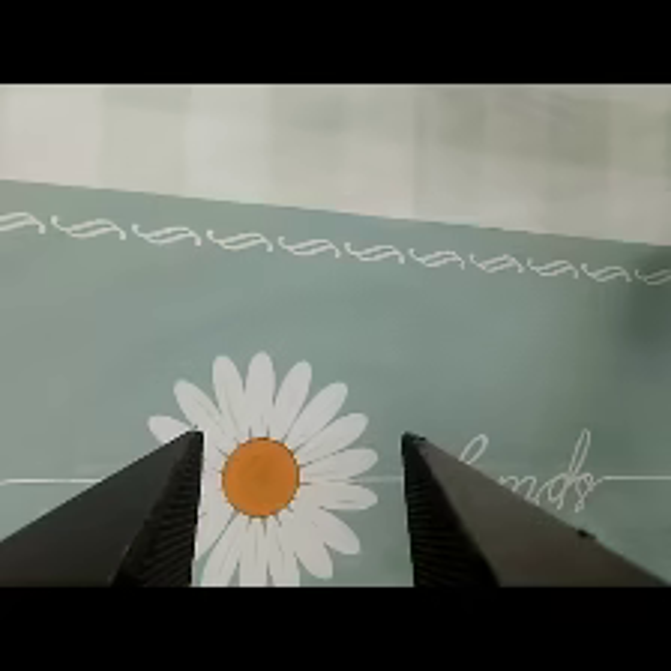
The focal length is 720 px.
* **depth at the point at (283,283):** 351 mm
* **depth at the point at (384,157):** 365 mm
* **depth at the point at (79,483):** 325 mm
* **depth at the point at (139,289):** 332 mm
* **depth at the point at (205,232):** 340 mm
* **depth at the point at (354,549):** 360 mm
